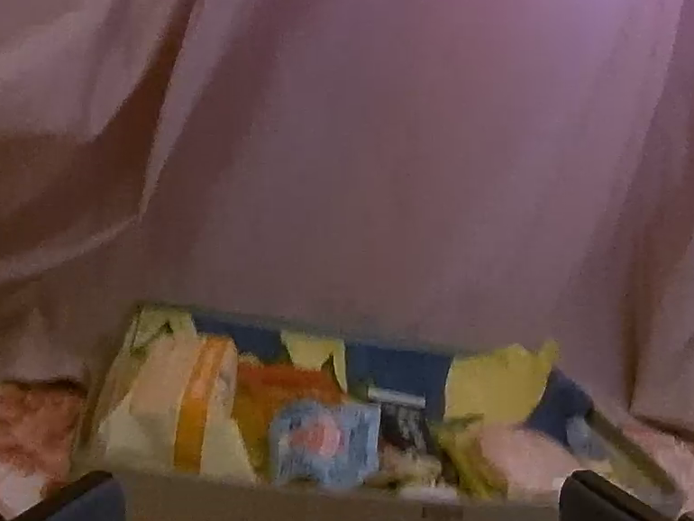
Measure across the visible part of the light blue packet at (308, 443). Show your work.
True size ≈ 6.2 cm
Edge pixels: (267, 442), (378, 447)
Apparent size = √((378 - 267)² + (447 - 442)²) = 111 px
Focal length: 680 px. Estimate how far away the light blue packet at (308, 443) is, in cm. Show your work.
Distance from the camera = focal length × true size / apparent size = 680 × 6.2 / 111 = 38.0 cm
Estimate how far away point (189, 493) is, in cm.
29.9
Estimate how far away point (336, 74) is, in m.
0.550
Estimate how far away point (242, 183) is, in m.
0.558
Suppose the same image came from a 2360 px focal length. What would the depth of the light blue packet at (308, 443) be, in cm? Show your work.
Distance from the camera = focal length × true size / apparent size = 2360 × 6.2 / 111 = 131.8 cm
